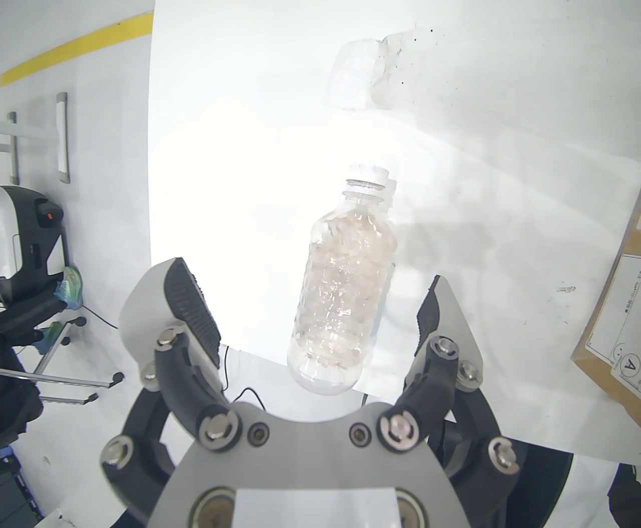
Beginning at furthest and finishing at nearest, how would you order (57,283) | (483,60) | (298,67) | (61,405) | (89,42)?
1. (61,405)
2. (57,283)
3. (89,42)
4. (298,67)
5. (483,60)

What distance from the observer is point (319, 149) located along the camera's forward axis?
0.675ft

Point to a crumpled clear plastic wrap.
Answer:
[361,75]

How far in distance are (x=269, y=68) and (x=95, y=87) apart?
4.952 feet

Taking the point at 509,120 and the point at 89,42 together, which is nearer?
the point at 509,120

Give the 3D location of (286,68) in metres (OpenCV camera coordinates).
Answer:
(-0.022, -0.172, 0.202)

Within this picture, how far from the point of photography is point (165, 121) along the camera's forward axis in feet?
0.849

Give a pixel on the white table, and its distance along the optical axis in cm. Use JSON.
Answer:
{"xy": [250, 149], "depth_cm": 22.9}

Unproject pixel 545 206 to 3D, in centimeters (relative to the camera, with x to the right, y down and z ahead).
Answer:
(17.3, -4.4, 16.6)

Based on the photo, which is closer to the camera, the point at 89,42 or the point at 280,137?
the point at 280,137

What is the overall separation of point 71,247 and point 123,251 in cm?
45.5

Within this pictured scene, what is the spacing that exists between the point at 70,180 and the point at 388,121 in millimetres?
1746

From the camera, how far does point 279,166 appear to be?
22.1 centimetres

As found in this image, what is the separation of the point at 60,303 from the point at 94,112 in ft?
3.460

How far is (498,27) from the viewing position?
149 millimetres

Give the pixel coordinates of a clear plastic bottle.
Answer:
[345, 294]

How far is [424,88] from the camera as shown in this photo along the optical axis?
0.175 meters

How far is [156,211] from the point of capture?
0.288m

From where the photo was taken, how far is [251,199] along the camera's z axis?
0.239 metres

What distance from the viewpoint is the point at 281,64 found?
0.203 m
